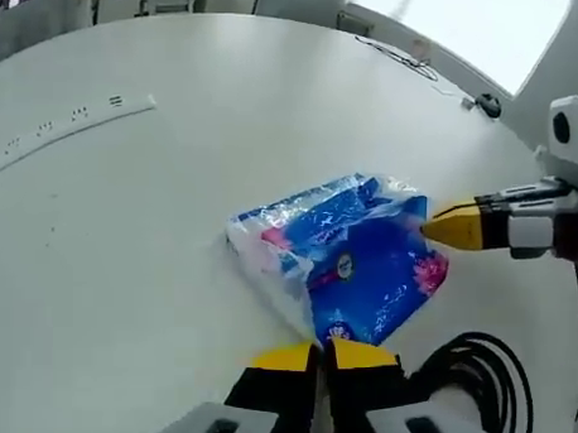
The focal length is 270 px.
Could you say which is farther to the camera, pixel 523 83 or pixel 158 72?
pixel 523 83

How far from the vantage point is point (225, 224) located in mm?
162

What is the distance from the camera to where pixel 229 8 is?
2298 mm

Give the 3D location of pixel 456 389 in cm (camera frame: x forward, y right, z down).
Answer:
(11.8, 10.3, 11.2)

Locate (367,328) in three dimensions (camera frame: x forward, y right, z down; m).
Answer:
(0.127, 0.040, 0.060)

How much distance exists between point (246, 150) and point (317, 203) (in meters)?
0.078

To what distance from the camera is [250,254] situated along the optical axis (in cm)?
14.2

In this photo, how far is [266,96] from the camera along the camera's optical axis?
0.958 ft

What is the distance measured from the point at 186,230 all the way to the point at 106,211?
58 mm

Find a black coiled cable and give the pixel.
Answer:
(486, 378)

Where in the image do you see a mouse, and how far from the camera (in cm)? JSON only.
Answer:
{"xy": [489, 112], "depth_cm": 93.3}

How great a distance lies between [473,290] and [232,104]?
0.294 meters

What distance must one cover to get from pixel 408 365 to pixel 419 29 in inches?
93.17

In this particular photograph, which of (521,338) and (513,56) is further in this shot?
(513,56)

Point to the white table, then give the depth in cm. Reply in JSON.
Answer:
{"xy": [101, 253], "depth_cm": 12.4}

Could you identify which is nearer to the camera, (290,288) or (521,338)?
(290,288)

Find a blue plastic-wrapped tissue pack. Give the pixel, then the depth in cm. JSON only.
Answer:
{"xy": [341, 264], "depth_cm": 14.3}

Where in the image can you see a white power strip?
(37, 136)

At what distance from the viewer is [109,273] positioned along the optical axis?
0.390 ft

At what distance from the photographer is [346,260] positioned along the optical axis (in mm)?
146

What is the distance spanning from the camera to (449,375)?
0.119 m

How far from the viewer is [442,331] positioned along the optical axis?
0.483ft
